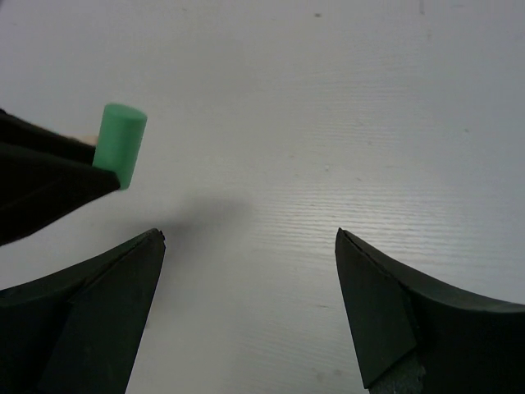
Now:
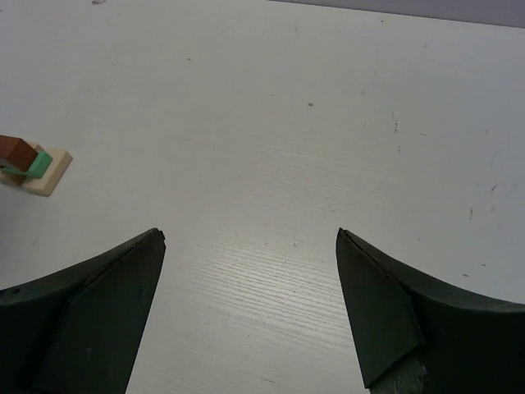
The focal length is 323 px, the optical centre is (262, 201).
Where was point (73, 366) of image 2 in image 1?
on the gripper
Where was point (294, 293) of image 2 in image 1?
[333, 218]
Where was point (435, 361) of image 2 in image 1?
on the gripper
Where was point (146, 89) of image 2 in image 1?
[152, 55]
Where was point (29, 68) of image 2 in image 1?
[52, 70]
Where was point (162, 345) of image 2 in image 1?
[217, 291]
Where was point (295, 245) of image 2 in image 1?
[327, 169]
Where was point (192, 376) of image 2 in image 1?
[250, 313]
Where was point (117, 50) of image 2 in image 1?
[118, 25]
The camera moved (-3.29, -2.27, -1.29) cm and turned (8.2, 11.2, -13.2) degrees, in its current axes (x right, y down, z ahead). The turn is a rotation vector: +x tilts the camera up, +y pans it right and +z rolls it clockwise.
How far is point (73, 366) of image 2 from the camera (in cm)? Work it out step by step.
In image 1: it moves with the camera, so can't triangulate
Depth ≈ 7.9 cm
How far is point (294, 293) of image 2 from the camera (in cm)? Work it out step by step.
In image 1: (333, 218)
Lens distortion: small
With the camera's turn undone = (333, 218) rotated by (-8.2, -11.2, 13.2) degrees = (259, 273)
Parallax in x = 259 − 294 = -35 px
Pixels from centre = 259 − 262 = -3 px
Depth = (focal length × move right − pixels from centre × move ahead) ÷ parallax = (323 × (-3.29) − (-3) × (-1.29)) ÷ (-35) = (-1062.67 − 3.87) ÷ (-35) = -1066.54 ÷ (-35) = 30.5 cm
